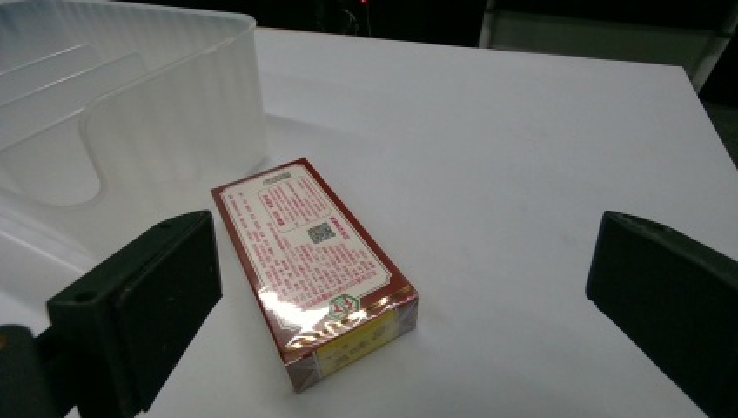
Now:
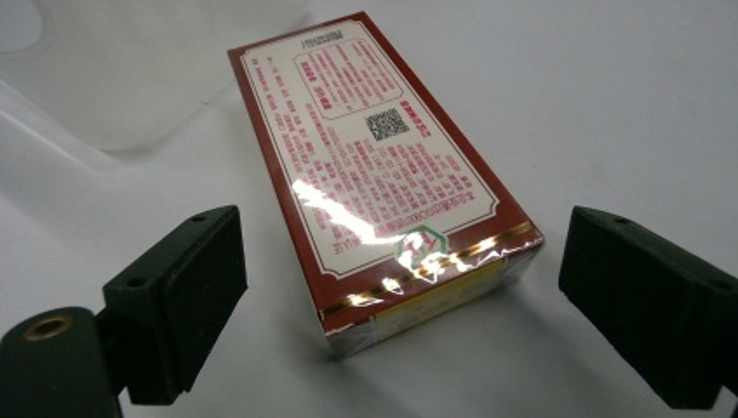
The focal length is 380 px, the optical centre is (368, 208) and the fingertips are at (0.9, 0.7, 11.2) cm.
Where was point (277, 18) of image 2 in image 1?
[243, 163]
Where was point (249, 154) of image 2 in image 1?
[228, 259]
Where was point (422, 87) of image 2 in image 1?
[344, 207]
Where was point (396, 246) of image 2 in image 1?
[327, 308]
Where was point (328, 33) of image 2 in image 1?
[280, 174]
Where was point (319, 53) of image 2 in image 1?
[275, 188]
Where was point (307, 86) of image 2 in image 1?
[267, 211]
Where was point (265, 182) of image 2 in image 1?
[241, 276]
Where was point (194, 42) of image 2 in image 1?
[186, 185]
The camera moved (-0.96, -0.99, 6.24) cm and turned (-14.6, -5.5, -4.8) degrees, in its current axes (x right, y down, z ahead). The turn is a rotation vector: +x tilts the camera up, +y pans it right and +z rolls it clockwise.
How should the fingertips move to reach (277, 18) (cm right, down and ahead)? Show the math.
Same point in image 1: (243, 163)
Lens distortion: small
Without the rotation = (243, 163) rotated by (14.6, 5.5, 4.8) degrees = (284, 53)
Disparity in y = 53 - 18 = 35 px
Pixels from centre = 53 - 208 = -155 px
Depth = (focal length × move down - pixels from centre × move ahead) / disparity = (380 × (-0.99) - (-155) × 6.24) / 35 = (-376.2 - (-967.2)) / 35 = 591 / 35 = 16.9 cm
Right of the camera = (x - centre x) × depth / focal length = (277 - 368) × 16.9 / 380 = -4.0 cm
Down from the camera = (y - centre y) × depth / focal length = (18 - 208) × 16.9 / 380 = -8.4 cm
From the fingertips = (right, down, depth) - fingertips = (-4.0, -8.4, 16.9) - (0.9, 0.7, 11.2) = (-4.9, -9.1, 5.7) cm
If I closed now, would that point be between the fingertips? no
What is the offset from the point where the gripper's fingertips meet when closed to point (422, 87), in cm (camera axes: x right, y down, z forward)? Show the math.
Same point in image 1: (344, 207)
Lens distortion: small
Without the rotation = (344, 207) rotated by (14.6, 5.5, 4.8) degrees = (385, 108)
Disparity in x = 385 - 422 = -37 px
Pixels from centre = 385 - 368 = 17 px
Depth = (focal length × move right - pixels from centre × move ahead) / disparity = (380 × (-0.96) - 17 × 6.24) / (-37) = (-364.8 - 106.08) / (-37) = -470.88 / (-37) = 12.7 cm
Right of the camera = (x - centre x) × depth / focal length = (422 - 368) × 12.7 / 380 = 1.8 cm
Down from the camera = (y - centre y) × depth / focal length = (87 - 208) × 12.7 / 380 = -4.0 cm
From the fingertips = (right, down, depth) - fingertips = (1.8, -4.0, 12.7) - (0.9, 0.7, 11.2) = (0.9, -4.7, 1.5) cm
If I closed now, would that point be between the fingertips? no
